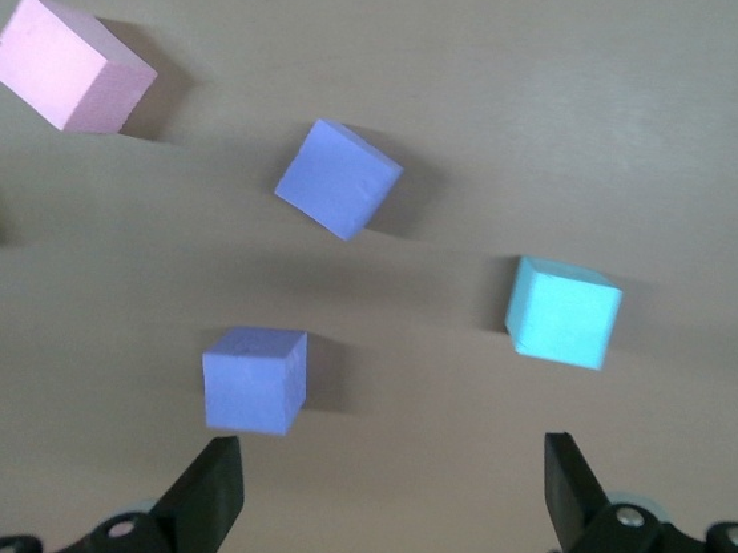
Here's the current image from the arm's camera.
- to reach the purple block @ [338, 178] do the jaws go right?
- No
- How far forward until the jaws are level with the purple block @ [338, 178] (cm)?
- Approx. 18.9 cm
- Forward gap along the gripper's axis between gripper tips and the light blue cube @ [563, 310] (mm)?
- Approx. 185 mm
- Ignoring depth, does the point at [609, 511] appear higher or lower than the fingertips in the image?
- Lower
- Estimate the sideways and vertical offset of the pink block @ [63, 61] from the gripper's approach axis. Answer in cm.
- Left by 22.8 cm, up by 16.5 cm
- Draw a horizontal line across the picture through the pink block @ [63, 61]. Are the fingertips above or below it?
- Below
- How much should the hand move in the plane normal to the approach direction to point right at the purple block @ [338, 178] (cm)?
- Left by 4.7 cm, up by 8.8 cm
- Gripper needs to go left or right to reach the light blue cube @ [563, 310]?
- Right
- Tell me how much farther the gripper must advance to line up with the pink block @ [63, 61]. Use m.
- Approx. 0.194 m
